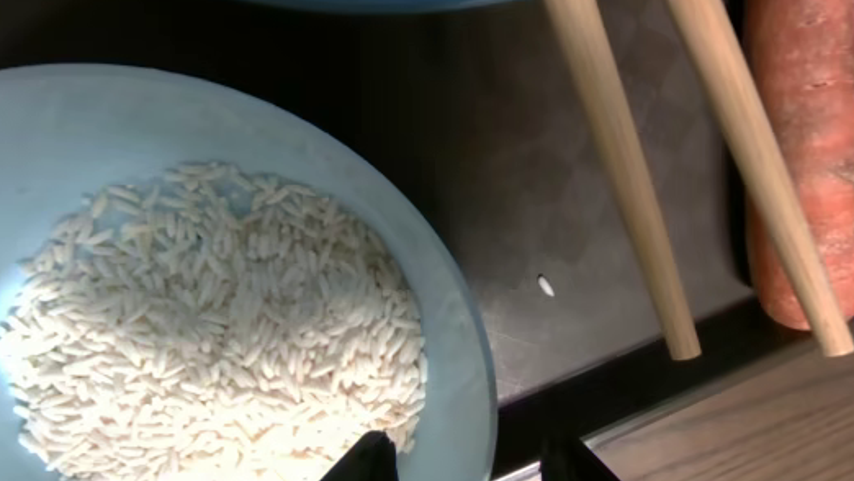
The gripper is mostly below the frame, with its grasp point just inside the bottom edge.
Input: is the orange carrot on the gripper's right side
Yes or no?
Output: Yes.
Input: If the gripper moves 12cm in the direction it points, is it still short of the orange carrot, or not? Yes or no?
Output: No.
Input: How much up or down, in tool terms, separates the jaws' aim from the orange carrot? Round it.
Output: Up by 7cm.
